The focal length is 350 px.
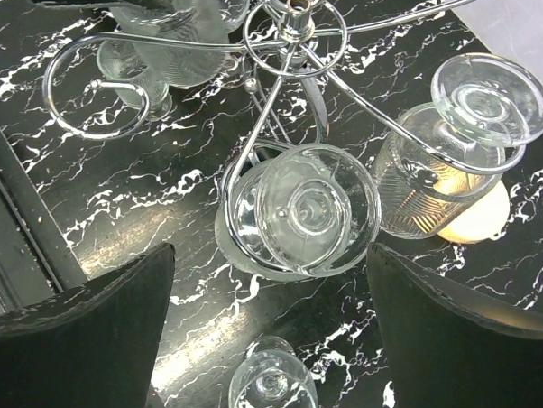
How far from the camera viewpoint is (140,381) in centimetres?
10.8

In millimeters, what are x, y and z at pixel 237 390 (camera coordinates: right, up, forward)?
(-27, -151, 284)

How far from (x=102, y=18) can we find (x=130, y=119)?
0.18 meters

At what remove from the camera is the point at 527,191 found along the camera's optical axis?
1.699 ft

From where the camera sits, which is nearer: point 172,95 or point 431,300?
point 431,300

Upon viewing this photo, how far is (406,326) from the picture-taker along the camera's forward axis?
10.2 cm

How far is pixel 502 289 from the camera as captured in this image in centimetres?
48.2

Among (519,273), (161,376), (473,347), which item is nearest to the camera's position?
(473,347)

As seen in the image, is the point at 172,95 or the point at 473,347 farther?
the point at 172,95

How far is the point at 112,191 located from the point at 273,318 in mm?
283

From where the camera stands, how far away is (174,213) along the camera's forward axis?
492 millimetres

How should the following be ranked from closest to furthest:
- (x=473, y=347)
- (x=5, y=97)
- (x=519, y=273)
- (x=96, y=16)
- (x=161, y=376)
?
(x=473, y=347)
(x=161, y=376)
(x=519, y=273)
(x=5, y=97)
(x=96, y=16)

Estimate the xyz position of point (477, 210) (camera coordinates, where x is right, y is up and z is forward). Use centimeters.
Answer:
(27.6, -0.9, 46.7)

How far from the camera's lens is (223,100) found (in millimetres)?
535

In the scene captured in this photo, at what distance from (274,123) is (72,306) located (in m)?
0.47

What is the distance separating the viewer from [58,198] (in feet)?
1.61

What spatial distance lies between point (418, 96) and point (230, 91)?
0.29 meters

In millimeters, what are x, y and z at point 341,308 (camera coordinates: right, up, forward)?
(93, -139, 469)

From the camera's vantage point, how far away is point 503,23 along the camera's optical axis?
53.1cm

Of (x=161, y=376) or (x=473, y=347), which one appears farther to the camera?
(x=161, y=376)

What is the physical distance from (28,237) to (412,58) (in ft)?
2.07

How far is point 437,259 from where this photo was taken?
48.9 cm

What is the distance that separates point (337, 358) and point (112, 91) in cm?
49.9
